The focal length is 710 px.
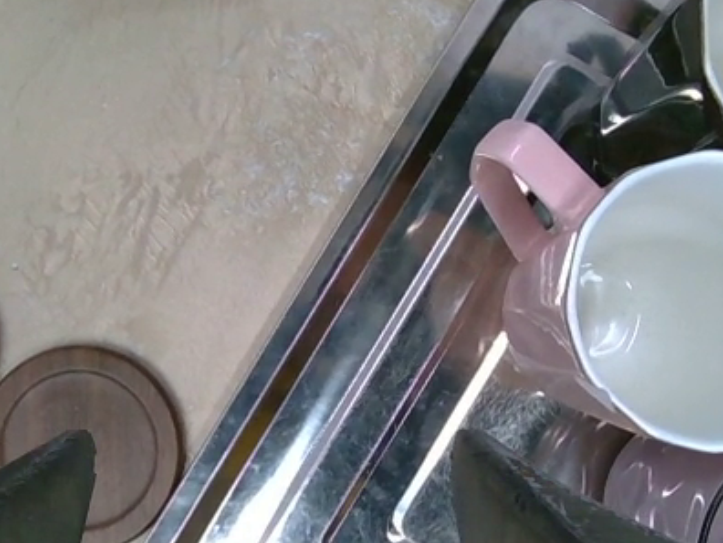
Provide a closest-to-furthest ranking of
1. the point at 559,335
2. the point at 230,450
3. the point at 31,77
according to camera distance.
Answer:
the point at 559,335, the point at 230,450, the point at 31,77

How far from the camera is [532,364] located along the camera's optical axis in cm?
26.5

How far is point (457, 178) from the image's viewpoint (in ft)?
1.044

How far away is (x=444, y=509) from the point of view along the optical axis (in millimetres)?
304

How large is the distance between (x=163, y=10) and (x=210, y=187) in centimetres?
8.2

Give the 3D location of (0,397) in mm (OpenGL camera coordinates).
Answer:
(-156, -54, -293)

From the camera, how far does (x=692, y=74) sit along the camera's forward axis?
0.216m

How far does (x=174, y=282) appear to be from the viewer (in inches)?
12.11

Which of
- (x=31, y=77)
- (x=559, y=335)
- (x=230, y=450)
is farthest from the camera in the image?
(x=31, y=77)

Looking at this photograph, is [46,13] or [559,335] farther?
[46,13]

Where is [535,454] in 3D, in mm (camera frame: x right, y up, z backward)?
(75, -79, -308)

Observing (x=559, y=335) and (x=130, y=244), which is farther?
(x=130, y=244)

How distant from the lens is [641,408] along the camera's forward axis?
20.3 cm

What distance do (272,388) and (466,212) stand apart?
0.372ft

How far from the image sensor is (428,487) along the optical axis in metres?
0.305

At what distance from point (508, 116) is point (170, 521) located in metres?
0.228

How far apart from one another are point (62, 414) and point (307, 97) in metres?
0.174

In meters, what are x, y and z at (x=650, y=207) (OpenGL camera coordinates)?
(0.085, 0.018, -0.218)

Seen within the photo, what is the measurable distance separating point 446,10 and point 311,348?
0.161 metres

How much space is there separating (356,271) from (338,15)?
11.4cm

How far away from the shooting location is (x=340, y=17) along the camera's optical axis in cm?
32.3

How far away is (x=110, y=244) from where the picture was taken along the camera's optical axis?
0.308m

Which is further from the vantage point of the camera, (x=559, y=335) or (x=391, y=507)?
(x=391, y=507)
